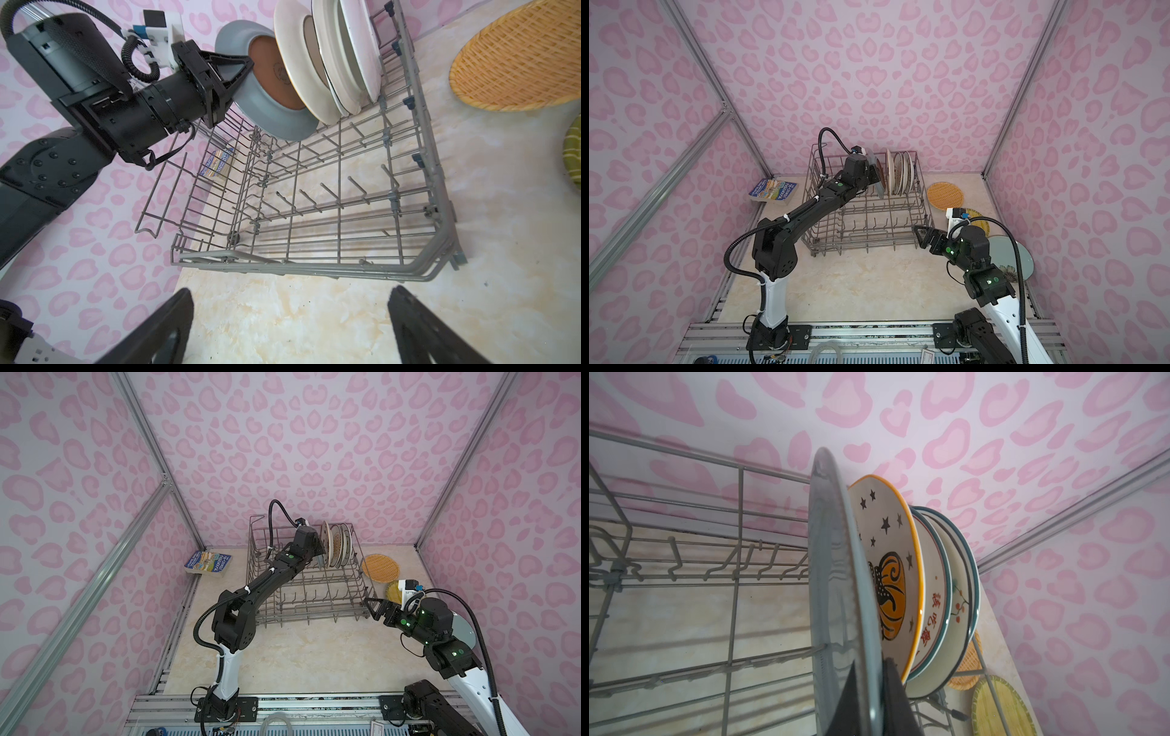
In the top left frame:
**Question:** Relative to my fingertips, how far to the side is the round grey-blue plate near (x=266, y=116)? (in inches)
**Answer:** Something like 1.2 inches left.

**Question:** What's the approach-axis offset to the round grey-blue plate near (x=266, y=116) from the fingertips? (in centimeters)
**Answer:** Around 26.5 centimeters to go.

